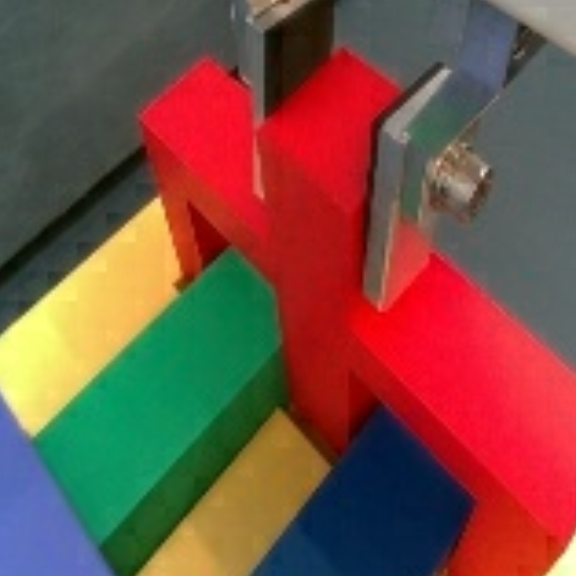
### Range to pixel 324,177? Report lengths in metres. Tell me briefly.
It's roughly 0.129 m from the lens.

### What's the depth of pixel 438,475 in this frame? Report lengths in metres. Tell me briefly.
Somewhere near 0.167 m.

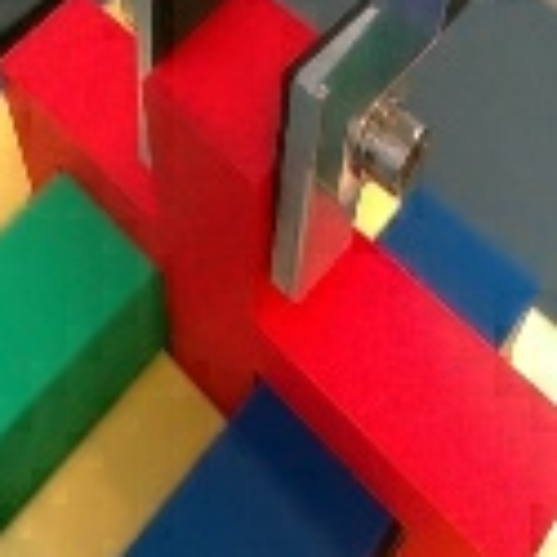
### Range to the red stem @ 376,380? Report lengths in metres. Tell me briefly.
It's roughly 0.146 m from the lens.

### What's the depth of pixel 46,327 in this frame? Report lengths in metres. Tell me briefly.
Somewhere near 0.163 m.

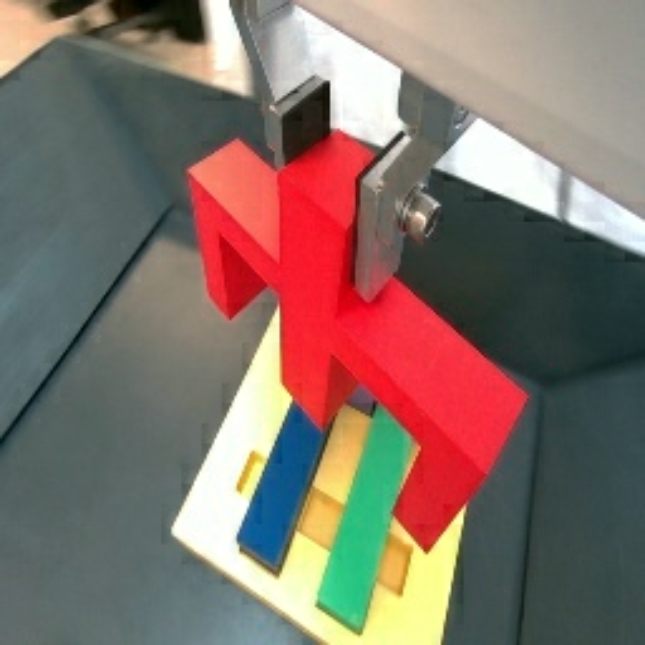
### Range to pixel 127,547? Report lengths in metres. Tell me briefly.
It's roughly 0.381 m from the lens.

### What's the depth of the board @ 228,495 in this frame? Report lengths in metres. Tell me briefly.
Somewhere near 0.352 m.

